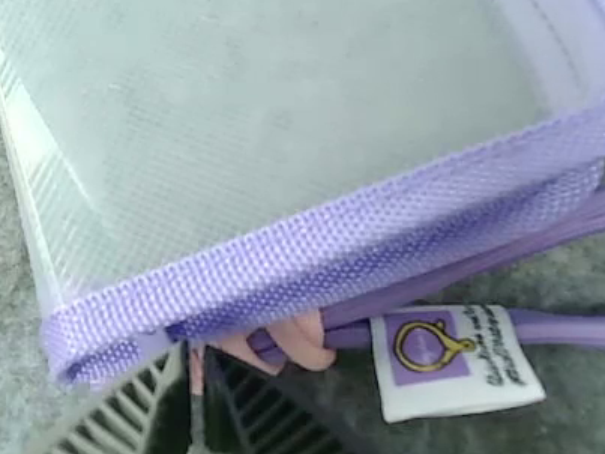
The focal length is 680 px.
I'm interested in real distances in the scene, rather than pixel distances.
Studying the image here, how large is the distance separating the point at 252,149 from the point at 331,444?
0.283ft

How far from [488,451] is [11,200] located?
0.416ft

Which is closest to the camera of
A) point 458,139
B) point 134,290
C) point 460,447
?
point 134,290

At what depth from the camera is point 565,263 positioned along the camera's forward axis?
0.156 metres

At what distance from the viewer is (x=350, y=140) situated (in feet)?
0.548

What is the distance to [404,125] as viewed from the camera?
16.7 centimetres

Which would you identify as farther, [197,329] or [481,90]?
[481,90]

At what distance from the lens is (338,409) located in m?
0.148

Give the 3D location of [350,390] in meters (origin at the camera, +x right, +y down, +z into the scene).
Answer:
(0.011, 0.036, 0.150)

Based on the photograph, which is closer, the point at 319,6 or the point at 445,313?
the point at 445,313

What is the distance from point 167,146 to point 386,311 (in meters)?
0.068

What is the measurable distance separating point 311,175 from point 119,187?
4.8cm

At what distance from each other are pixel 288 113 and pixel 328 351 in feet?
0.196

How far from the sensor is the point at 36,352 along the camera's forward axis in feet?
0.509

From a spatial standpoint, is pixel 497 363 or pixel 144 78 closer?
pixel 497 363

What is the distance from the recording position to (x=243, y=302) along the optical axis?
13.2cm

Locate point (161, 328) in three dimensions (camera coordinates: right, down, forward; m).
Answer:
(-0.027, 0.020, 0.129)

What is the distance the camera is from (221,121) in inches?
6.71

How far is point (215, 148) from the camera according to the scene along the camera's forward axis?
0.168 metres

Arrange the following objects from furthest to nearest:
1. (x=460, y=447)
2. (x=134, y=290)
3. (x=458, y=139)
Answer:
(x=458, y=139) > (x=460, y=447) > (x=134, y=290)

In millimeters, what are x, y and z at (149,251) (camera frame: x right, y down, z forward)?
(-37, 6, 161)

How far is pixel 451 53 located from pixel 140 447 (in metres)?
0.123

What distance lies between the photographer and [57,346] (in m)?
0.124
